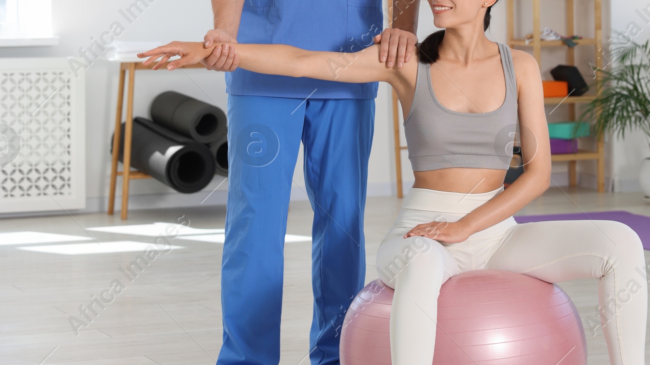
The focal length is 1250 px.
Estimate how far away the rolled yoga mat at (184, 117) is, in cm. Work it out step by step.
Edges: (151, 102), (226, 132)
True span ≈ 31.7 cm
Apparent span = √((226 − 151)² + (132 − 102)²) = 81 px
Depth = focal length × true span ÷ apparent span = 1250 × 31.7 ÷ 81 = 489.2 cm
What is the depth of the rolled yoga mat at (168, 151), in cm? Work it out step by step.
Edges: (131, 140), (213, 176)
True span ≈ 35.1 cm
Apparent span = √((213 − 131)² + (176 − 140)²) = 90 px
Depth = focal length × true span ÷ apparent span = 1250 × 35.1 ÷ 90 = 487.5 cm
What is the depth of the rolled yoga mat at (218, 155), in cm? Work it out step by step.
Edges: (225, 129), (225, 176)
True span ≈ 18.4 cm
Apparent span = 176 − 129 = 47 px
Depth = focal length × true span ÷ apparent span = 1250 × 18.4 ÷ 47 = 489.4 cm
